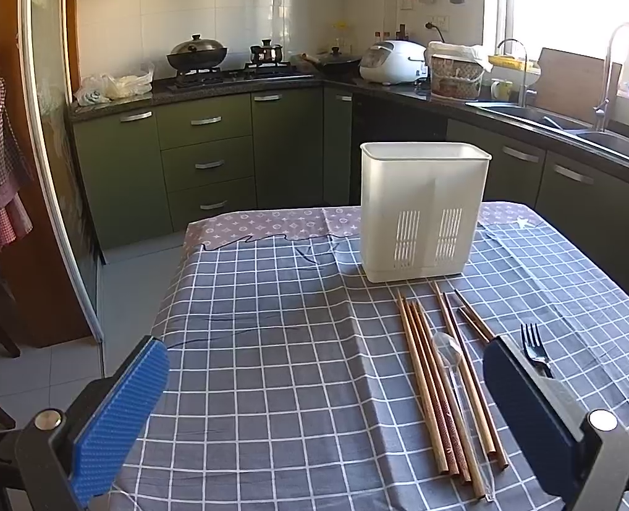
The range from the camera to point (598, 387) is 28.5 centimetres.
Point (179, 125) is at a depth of 162.0 centimetres.
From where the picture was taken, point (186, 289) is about 44.9 centimetres away.
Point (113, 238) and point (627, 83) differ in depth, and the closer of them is point (627, 83).
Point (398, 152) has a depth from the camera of 42.6 centimetres.
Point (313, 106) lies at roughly 188.7 centimetres from the camera.
